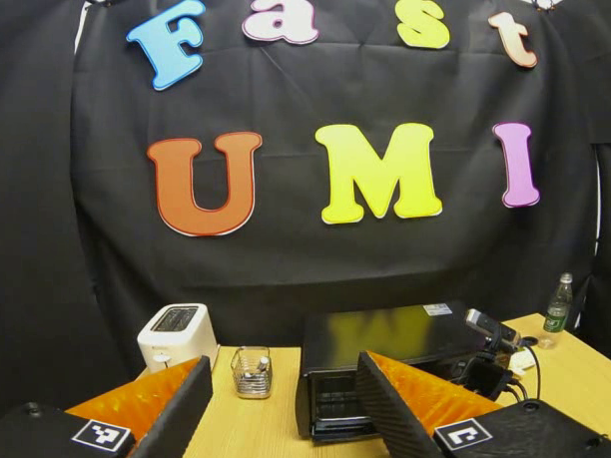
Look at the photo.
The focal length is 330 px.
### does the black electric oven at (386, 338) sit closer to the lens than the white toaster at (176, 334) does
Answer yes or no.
Yes.

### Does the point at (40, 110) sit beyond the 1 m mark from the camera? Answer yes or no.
No.

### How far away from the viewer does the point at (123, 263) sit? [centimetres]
77.2

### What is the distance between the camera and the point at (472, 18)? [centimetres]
71.0

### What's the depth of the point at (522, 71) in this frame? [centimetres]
71.8

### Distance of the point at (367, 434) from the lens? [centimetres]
39.6

